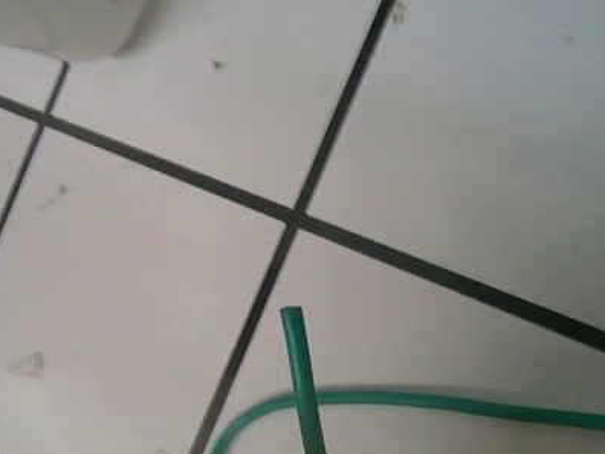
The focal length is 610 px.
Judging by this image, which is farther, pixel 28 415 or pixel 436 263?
pixel 28 415

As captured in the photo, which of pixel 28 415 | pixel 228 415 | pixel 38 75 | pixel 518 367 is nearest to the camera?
pixel 518 367

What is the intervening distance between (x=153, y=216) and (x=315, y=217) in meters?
0.05

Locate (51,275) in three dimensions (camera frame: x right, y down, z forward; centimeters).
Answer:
(-7.6, 1.5, 18.2)

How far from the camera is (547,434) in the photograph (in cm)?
11.5

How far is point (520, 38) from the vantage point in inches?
5.36

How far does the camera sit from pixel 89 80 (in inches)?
7.59

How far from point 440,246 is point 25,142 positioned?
14.1 centimetres

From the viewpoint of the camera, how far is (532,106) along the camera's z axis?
132 millimetres

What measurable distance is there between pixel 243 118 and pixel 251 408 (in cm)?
7.6

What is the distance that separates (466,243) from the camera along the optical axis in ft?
0.43

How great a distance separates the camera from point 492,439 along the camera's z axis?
119mm

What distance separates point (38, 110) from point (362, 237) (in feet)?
0.40

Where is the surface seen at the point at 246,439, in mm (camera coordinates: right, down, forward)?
(-13, 51, 143)

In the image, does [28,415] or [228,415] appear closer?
[228,415]

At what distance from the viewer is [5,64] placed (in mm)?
213

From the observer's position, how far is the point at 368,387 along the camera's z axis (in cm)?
13.3
